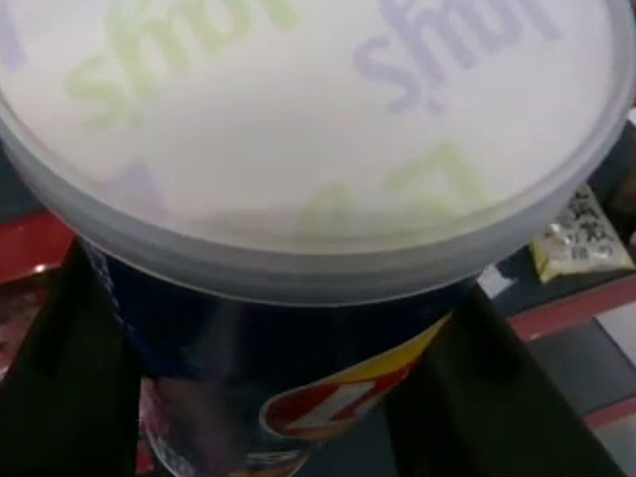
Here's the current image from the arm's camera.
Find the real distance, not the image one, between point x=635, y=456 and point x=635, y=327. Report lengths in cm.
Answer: Measured point to point, point x=635, y=456 and point x=635, y=327 are 28.6 cm apart.
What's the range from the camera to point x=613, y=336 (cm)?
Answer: Point x=613, y=336 sits 144.2 cm from the camera.
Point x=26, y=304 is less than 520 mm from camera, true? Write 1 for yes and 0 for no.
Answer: 0
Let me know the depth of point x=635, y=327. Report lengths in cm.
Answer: Point x=635, y=327 appears at a camera distance of 147.2 cm.
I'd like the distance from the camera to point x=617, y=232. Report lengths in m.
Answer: Point x=617, y=232 sits 0.964 m from the camera.
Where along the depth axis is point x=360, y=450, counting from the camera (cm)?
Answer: Looking through the camera, point x=360, y=450 is about 113.1 cm away.
